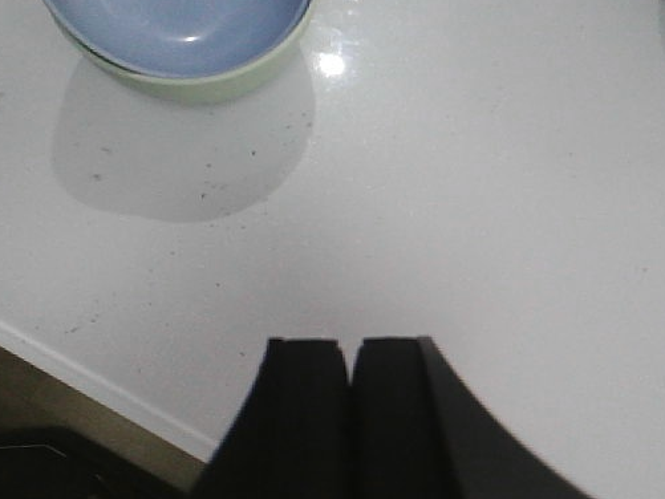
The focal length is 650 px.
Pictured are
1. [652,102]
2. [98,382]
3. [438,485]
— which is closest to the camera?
[438,485]

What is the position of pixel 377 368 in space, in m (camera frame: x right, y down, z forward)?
(0.007, 0.019, 0.105)

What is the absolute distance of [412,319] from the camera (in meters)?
0.329

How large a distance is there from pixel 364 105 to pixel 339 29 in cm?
5.2

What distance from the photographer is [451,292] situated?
33.4 cm

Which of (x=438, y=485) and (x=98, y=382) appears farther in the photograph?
(x=98, y=382)

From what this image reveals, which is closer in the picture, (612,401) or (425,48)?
(612,401)

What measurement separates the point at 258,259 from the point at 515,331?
0.441 feet

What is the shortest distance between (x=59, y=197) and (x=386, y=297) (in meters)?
0.177

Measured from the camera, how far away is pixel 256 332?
0.324 meters

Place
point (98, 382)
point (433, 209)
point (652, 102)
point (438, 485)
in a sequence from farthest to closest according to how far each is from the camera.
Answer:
point (652, 102)
point (433, 209)
point (98, 382)
point (438, 485)

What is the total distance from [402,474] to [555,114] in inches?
12.81

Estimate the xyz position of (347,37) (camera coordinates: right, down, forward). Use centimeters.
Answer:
(0.9, -12.4, 37.7)

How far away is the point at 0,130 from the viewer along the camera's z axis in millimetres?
349

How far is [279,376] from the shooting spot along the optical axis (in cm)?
10.1

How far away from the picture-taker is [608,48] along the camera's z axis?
383 mm

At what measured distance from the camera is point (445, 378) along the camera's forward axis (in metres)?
0.101

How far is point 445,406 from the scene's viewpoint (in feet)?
0.304

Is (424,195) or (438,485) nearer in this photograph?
(438,485)

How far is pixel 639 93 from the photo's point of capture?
37.5 cm

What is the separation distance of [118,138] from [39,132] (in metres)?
0.042

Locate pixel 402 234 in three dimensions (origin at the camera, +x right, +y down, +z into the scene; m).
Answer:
(0.037, -0.008, 0.343)
